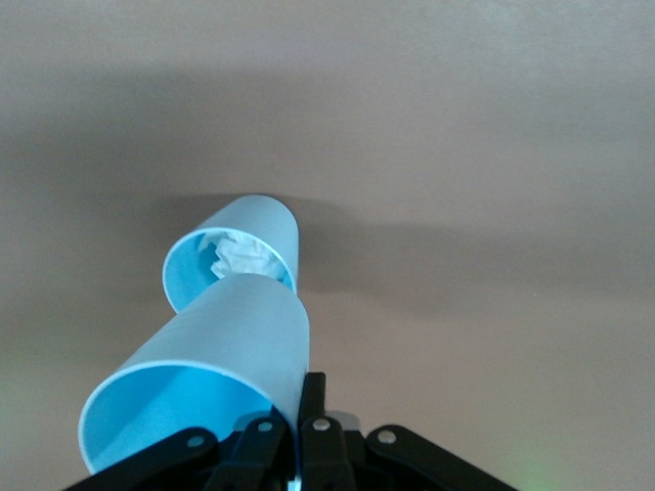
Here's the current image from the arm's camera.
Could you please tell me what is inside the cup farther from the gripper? Crumpled white material, like tissue
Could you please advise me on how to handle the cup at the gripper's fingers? Please hold its wall gently so it isn't squashed, and avoid knocking anything beside it.
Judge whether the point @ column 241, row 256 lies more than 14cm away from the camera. yes
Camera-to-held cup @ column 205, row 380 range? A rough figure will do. The depth is 19cm.
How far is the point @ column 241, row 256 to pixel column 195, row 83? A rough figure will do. That's roughly 11cm.
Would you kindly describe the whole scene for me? Two light blue cups are close together against a plain greyish-beige surface, with soft shadows around them. The nearer cup is at the black fingers of a gripper, and the farther one has something white and crumpled in it.
